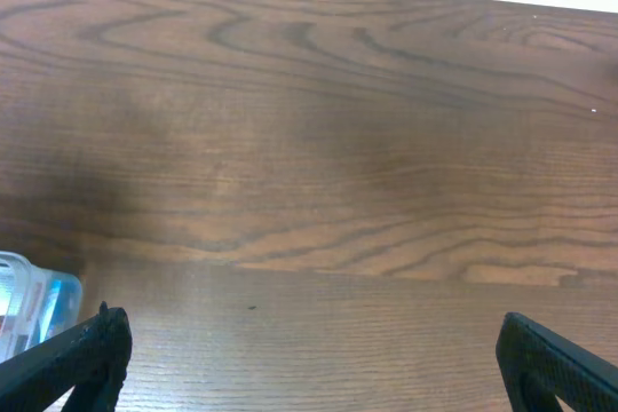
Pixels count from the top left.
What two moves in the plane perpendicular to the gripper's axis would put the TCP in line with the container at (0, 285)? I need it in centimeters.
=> 25cm left; 11cm down
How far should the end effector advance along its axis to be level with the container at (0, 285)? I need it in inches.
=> ~7in
